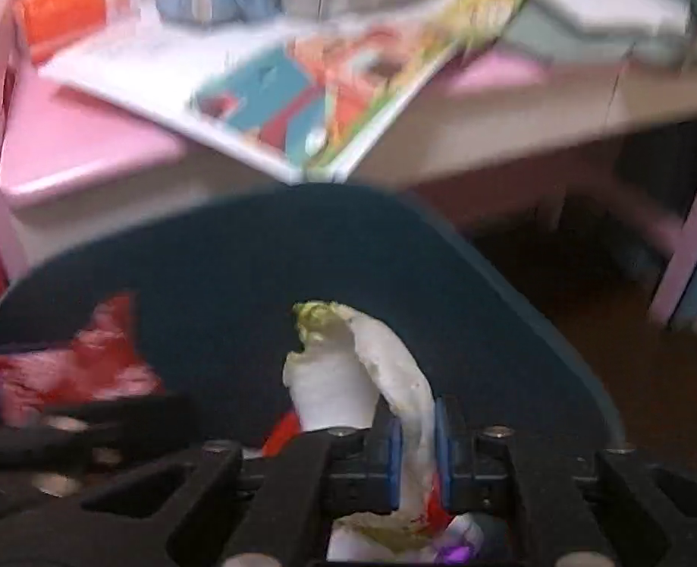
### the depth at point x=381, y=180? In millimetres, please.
It's roughly 434 mm from the lens.

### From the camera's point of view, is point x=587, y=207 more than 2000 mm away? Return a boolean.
False

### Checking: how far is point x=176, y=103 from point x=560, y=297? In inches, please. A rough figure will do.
Roughly 43 in.

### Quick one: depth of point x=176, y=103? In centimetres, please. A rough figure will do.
Close to 32 cm.

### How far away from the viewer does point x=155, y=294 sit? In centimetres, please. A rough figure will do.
27 cm or so.

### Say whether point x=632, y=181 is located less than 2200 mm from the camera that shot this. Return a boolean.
True

